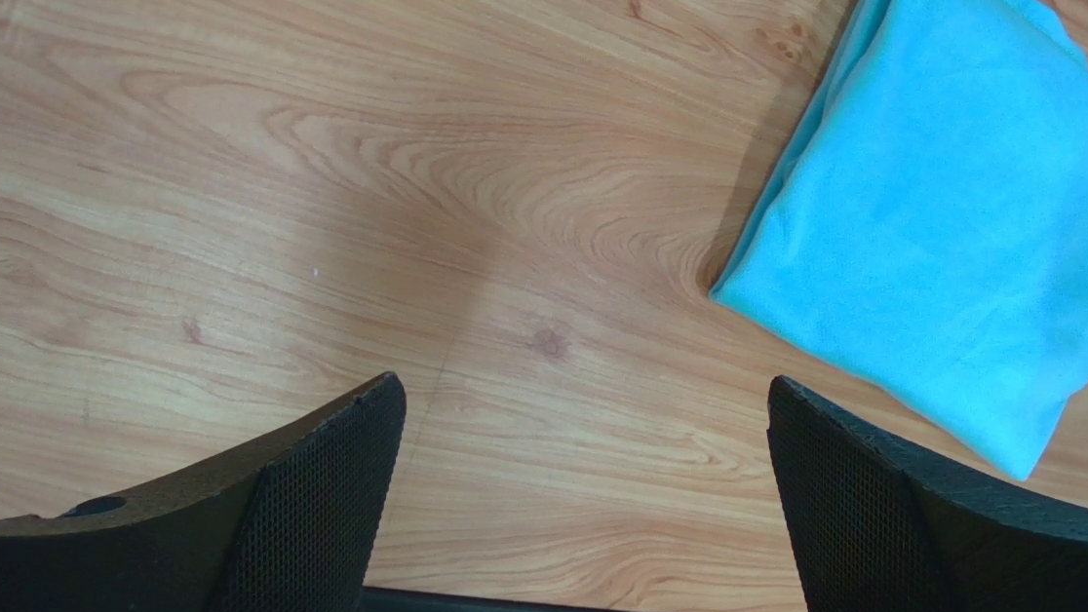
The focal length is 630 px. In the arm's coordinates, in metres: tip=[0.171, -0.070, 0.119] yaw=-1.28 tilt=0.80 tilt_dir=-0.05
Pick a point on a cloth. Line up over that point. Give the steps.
Cloth: pixel (980, 205)
Spot straight below the gripper: (494, 319)
Offset right in the picture ≈ 0.224 m
Offset up in the picture ≈ 0.049 m
Picture right, in the arm's axes = (cos(yaw), sin(yaw)) = (cos(-1.28), sin(-1.28)) = (0.287, -0.958)
Picture up, in the arm's axes = (-sin(yaw), cos(yaw)) = (0.958, 0.287)
Move = offset right × picture right + offset up × picture up = 0.224 × (0.287, -0.958) + 0.049 × (0.958, 0.287) = (0.111, -0.201) m
Target = tip + move = (0.171, -0.070) + (0.111, -0.201) = (0.282, -0.271) m
Distance to move = √(0.111² + (-0.201)²) = 0.230 m
Lined up before moving (within 0.02 m)? 0.230 ≥ 0.02, so no
